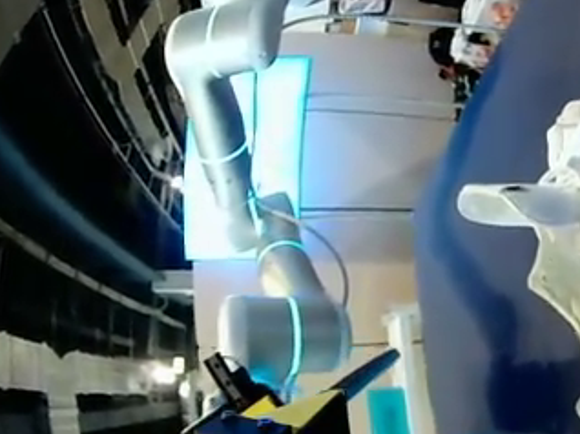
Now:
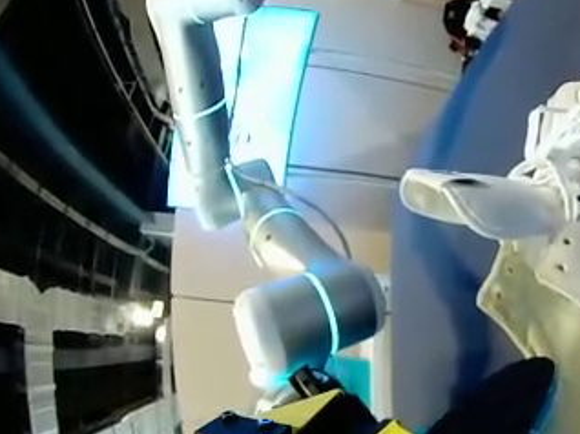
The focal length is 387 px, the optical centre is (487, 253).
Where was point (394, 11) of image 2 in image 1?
[382, 48]
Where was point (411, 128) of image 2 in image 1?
[413, 159]
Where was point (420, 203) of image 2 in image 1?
[476, 212]
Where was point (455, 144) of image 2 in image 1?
[465, 167]
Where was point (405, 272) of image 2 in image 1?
[433, 296]
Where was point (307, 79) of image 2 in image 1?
[308, 123]
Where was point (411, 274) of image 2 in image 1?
[439, 297]
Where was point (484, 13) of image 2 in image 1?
[468, 39]
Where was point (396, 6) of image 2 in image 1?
[383, 42]
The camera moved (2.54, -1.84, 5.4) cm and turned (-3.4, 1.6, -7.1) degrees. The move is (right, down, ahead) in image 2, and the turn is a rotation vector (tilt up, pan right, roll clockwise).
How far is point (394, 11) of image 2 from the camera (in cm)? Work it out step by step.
In image 1: (382, 48)
Lens distortion: too large to triangulate
Depth ~ 253.7 cm
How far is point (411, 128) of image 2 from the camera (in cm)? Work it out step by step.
In image 1: (413, 159)
Lens distortion: too large to triangulate
Depth ~ 242.4 cm
